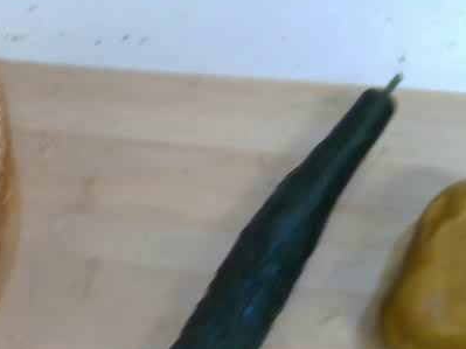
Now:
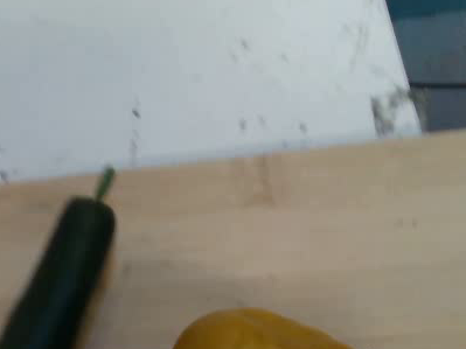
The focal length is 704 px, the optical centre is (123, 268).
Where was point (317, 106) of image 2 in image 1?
out of view
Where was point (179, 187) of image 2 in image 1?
[430, 105]
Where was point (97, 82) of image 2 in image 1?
[378, 30]
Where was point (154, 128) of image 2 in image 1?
[415, 68]
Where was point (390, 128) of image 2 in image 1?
out of view
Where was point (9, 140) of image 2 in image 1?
[307, 58]
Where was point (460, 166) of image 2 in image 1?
out of view
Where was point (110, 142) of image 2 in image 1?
[380, 71]
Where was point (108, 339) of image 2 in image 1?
[360, 192]
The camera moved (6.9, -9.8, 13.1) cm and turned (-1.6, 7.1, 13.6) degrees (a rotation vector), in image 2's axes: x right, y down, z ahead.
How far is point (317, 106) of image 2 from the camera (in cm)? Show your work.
Same point in image 1: out of view, so can't triangulate
Depth ~ 27.4 cm
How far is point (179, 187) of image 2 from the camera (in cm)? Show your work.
Same point in image 1: (430, 105)
Lens distortion: small
Corrected for the turn = (430, 105) rotated by (1.6, -7.1, -13.6) degrees = (287, 36)
Shift in y = 36 - 187 = -151 px
Pixels from centre = 36 - 268 = -232 px
Depth = (focal length * move down - pixels from centre * move ahead) / shift = (704 * (-9.8) - (-232) * 13.1) / (-151) = (-6899.2 - (-3039.2)) / (-151) = -3860 / (-151) = 25.6 cm
